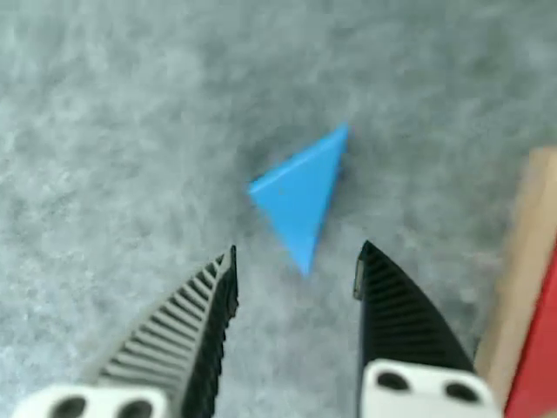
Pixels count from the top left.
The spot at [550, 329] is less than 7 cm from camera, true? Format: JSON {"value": false}
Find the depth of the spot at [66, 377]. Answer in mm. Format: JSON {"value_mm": 152}
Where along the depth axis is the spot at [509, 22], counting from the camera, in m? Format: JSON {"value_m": 0.112}
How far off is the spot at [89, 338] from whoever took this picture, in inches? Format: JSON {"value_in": 5.8}
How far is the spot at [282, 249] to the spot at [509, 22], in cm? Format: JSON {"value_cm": 9.5}
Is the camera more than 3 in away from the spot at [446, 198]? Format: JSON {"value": true}
